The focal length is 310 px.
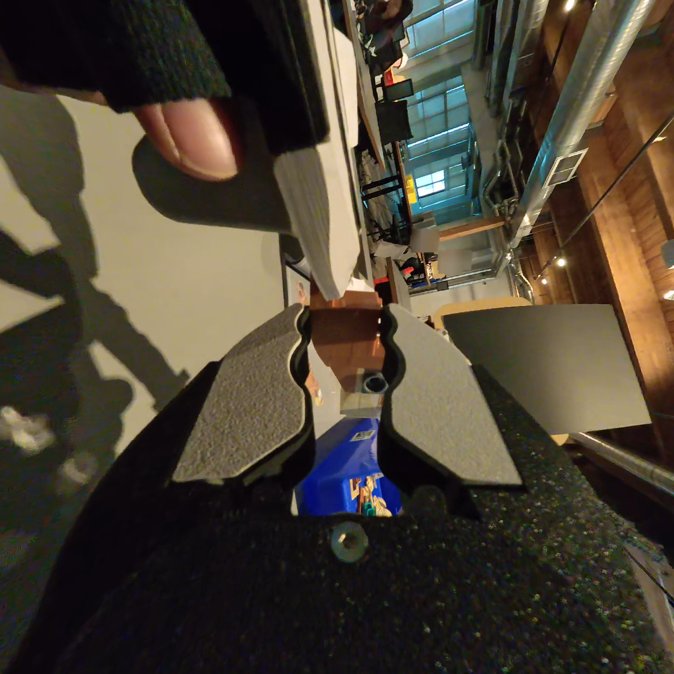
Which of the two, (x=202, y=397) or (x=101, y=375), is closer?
(x=202, y=397)

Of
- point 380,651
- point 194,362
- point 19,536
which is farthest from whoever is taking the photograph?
point 194,362

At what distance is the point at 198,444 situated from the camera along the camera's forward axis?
71 mm

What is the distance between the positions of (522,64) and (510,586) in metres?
6.785

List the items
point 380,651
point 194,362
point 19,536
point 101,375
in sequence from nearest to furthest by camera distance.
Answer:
point 380,651, point 19,536, point 101,375, point 194,362

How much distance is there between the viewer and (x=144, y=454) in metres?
0.069

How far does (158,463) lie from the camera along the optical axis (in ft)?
0.220

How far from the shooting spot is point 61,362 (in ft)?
0.482

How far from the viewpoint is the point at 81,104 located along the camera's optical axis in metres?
0.175

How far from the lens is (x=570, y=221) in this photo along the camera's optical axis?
4691 millimetres

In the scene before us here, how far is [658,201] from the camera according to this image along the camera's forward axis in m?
2.826

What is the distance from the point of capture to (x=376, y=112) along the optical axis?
10.035 feet

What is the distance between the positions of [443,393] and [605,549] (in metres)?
0.041

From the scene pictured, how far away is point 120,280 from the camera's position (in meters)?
0.179

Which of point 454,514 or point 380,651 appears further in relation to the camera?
point 454,514

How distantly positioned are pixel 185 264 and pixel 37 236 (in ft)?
0.278

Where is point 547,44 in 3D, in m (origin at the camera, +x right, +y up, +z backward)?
(2.910, 4.042, -4.050)

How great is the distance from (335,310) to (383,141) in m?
3.606

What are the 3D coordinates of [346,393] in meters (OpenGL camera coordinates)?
(0.005, -0.028, -0.155)

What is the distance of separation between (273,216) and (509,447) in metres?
0.085

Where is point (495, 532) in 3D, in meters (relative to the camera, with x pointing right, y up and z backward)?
(0.027, -0.033, -0.052)

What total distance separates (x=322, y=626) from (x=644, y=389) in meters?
5.229

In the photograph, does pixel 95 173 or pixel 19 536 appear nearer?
pixel 19 536
